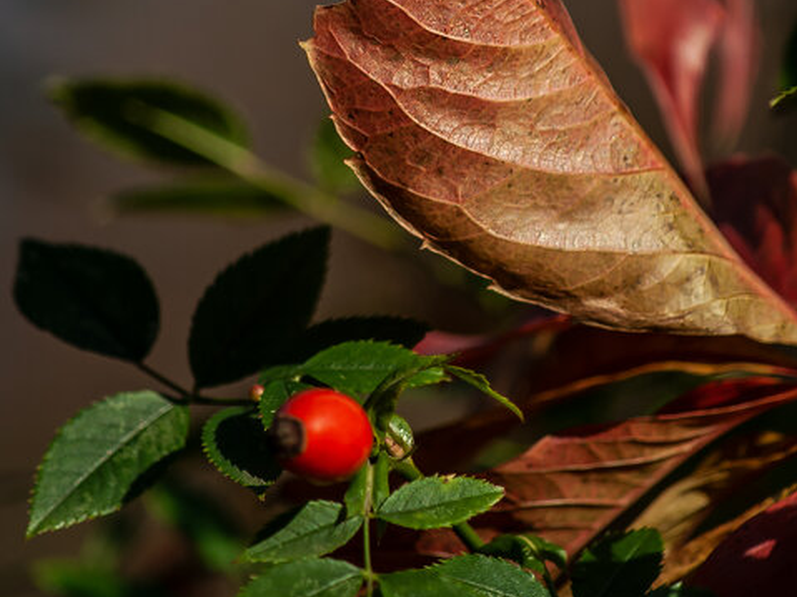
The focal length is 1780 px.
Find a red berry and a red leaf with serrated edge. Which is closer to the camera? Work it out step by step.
Red berry: pixel (321, 434), depth: about 22.6 cm
Red leaf with serrated edge: pixel (499, 103), depth: about 25.2 cm
Comparison: 22.6 < 25.2
Closer: red berry
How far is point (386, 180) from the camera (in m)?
0.25
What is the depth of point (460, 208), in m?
0.25
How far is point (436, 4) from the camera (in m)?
0.25
